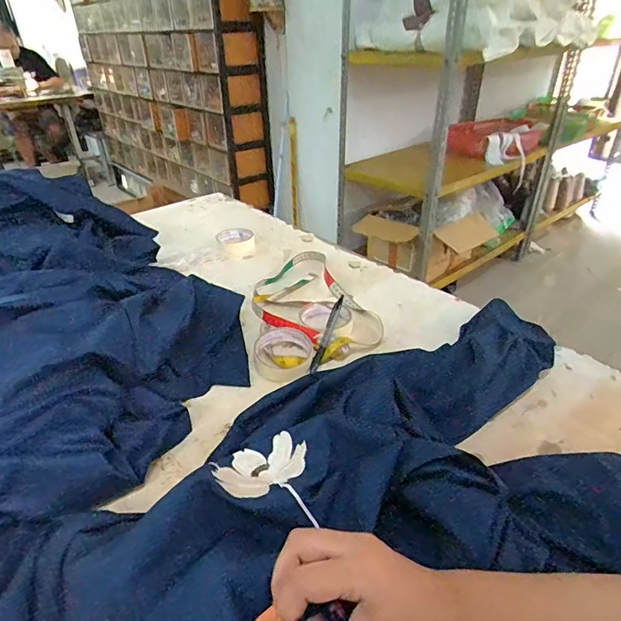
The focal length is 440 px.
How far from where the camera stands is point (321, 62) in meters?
1.821

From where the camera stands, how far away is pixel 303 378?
565mm

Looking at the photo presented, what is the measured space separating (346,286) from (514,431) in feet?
1.281

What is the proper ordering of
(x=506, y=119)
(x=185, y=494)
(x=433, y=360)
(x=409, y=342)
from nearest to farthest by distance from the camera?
1. (x=185, y=494)
2. (x=433, y=360)
3. (x=409, y=342)
4. (x=506, y=119)

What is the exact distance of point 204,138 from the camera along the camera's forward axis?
7.505 ft

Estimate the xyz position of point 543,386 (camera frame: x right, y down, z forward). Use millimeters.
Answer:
(293, 96, 558)

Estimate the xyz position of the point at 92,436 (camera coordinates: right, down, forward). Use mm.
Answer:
(-224, 129, 457)

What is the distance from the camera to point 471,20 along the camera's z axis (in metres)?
1.384

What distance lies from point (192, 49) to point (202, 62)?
98 mm

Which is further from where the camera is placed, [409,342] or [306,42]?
[306,42]

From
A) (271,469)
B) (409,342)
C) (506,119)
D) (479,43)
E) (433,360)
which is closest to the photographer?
(271,469)

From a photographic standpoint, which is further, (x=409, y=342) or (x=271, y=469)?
(x=409, y=342)

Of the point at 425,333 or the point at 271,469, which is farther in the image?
the point at 425,333

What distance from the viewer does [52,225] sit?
0.834 metres

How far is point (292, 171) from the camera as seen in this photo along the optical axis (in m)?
2.199

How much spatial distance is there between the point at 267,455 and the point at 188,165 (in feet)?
8.145

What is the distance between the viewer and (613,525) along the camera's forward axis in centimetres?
39.7

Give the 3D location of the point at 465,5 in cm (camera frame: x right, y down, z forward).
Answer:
(46.8, -92.0, 133.5)

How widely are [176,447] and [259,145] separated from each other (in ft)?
6.667

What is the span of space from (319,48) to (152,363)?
5.601 ft

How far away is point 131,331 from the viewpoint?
0.548 meters

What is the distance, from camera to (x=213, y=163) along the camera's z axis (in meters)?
2.322

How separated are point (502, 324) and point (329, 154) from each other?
1.505 m
